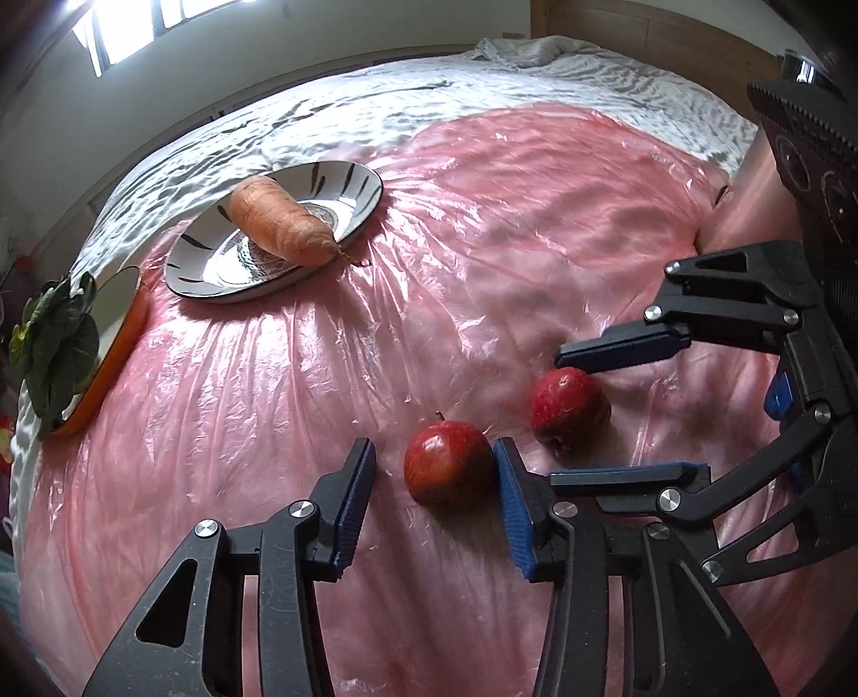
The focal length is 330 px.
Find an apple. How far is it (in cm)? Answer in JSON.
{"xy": [448, 469], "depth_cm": 10.1}
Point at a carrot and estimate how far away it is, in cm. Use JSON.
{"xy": [279, 225], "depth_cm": 16.3}
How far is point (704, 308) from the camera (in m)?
0.094
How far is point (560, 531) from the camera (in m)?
0.071
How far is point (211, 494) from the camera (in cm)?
10.7
